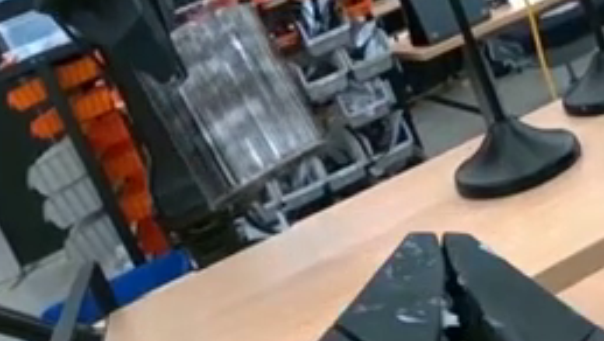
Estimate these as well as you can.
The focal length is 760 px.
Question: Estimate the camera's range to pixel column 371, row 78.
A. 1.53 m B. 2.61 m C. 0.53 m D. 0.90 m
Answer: B

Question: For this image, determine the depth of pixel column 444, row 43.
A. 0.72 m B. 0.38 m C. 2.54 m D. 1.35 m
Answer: C

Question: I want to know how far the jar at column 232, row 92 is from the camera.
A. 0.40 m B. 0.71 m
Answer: A

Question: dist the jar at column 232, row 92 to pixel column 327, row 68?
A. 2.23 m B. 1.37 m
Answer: A

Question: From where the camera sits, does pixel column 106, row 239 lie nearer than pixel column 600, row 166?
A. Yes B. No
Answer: B

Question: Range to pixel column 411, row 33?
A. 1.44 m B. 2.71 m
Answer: B

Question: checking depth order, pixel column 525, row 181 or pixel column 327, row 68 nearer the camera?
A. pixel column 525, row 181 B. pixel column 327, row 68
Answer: A

